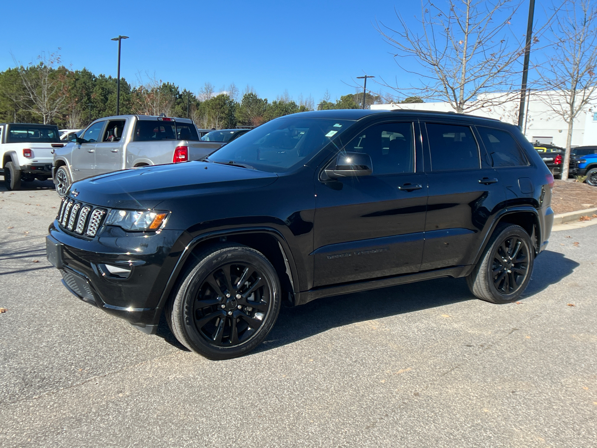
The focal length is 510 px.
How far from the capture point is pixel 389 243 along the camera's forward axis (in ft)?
14.0

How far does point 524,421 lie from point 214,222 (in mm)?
2260

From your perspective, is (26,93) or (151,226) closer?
(151,226)

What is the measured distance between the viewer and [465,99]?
41.1ft

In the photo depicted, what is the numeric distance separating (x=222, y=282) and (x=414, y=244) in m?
1.74

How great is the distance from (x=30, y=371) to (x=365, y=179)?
2770mm

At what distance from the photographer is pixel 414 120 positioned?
4.64 m

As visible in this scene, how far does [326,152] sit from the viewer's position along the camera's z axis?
405 cm

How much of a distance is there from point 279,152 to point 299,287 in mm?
1193

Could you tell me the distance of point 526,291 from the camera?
5789mm

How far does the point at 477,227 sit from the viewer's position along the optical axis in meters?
4.81

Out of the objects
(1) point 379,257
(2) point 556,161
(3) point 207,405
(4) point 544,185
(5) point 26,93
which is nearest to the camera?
(3) point 207,405

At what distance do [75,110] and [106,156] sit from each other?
48379 mm

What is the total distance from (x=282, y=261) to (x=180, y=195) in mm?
939

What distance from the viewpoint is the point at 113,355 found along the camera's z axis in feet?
12.0

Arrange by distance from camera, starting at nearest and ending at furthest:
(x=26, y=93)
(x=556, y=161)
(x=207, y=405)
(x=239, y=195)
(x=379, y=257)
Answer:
(x=207, y=405), (x=239, y=195), (x=379, y=257), (x=556, y=161), (x=26, y=93)

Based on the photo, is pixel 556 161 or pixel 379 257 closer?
pixel 379 257

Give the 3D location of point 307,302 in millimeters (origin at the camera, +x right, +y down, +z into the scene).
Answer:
(76, 654, 4281)

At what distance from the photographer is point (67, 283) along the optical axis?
12.5 ft

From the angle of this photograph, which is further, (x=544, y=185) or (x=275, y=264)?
(x=544, y=185)

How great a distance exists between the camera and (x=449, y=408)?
3117mm

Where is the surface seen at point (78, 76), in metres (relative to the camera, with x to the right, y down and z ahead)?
(-28.85, -19.27, 67.31)

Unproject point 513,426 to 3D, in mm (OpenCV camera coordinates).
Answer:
(1237, 1164, 2951)
